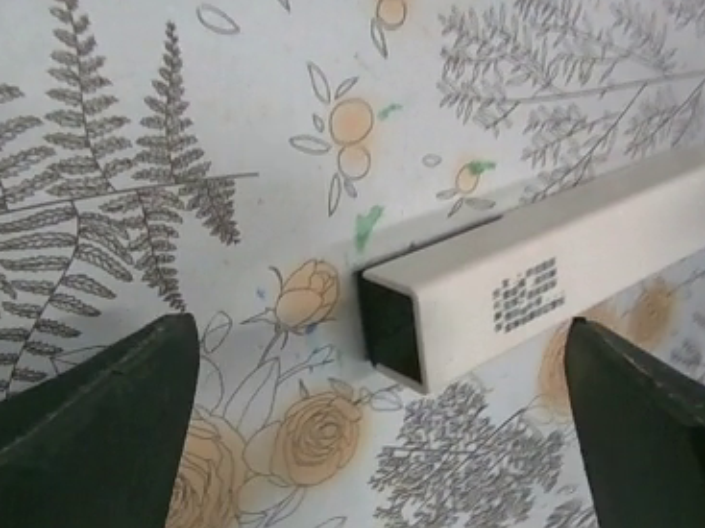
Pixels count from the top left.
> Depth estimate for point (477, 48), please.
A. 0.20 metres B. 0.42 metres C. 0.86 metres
A
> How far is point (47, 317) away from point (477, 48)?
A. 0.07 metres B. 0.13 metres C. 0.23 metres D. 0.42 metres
B
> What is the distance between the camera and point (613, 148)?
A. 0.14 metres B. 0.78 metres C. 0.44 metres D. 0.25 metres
D
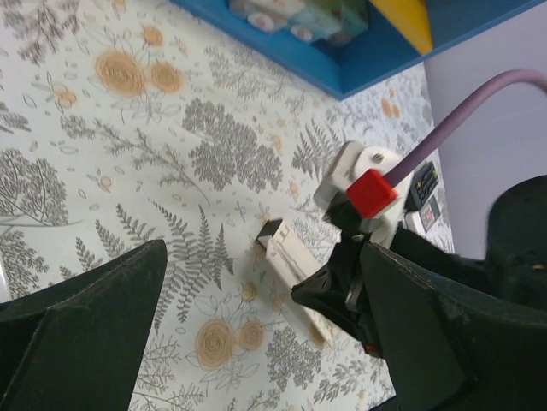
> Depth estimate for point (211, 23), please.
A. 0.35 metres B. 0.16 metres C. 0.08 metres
A
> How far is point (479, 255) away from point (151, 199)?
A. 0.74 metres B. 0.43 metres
A
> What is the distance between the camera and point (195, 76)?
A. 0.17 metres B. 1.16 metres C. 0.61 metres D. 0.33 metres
D
